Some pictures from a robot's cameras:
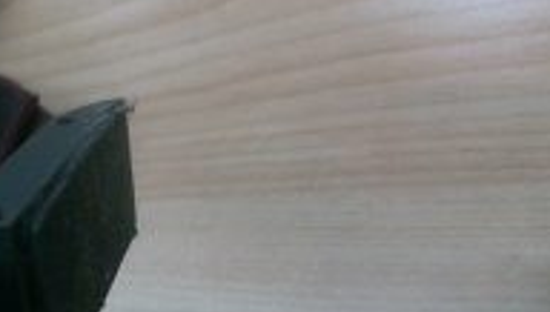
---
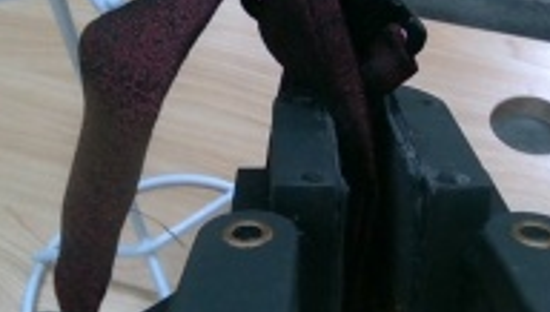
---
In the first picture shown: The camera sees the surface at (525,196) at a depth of 12.8 centimeters.
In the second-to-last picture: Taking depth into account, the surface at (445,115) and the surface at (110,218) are 8.3 centimeters apart.
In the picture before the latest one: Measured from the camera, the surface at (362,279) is 12.7 centimeters away.
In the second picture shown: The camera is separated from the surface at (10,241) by 35.1 centimeters.
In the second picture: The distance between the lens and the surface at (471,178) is 7.7 centimeters.
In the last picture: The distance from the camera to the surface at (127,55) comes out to 8.5 centimeters.
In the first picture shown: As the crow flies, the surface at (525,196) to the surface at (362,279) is 3.8 centimeters.
